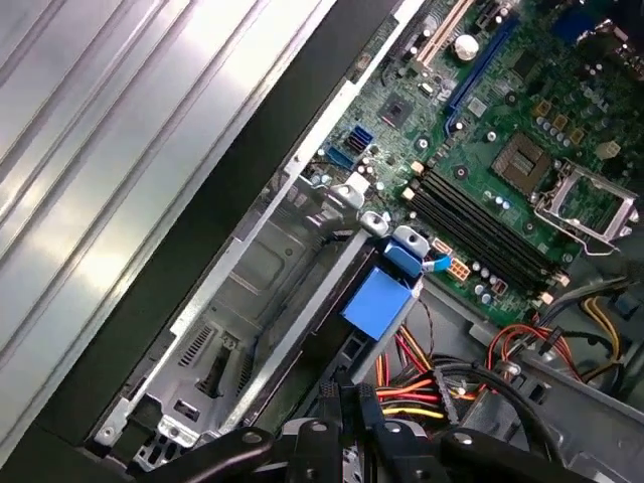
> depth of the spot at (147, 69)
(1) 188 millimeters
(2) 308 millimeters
2
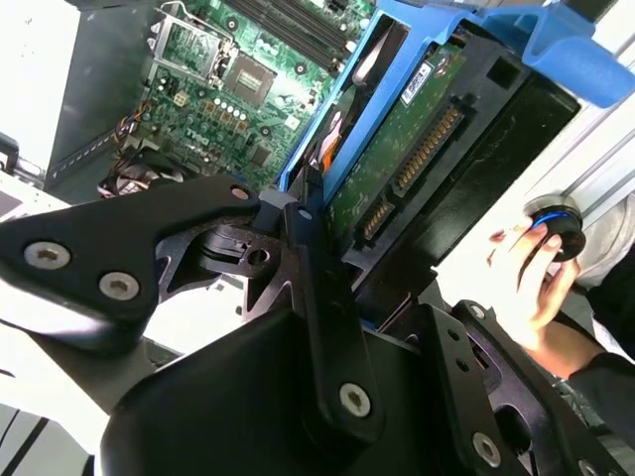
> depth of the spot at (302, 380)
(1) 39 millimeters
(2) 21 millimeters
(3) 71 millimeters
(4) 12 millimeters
3
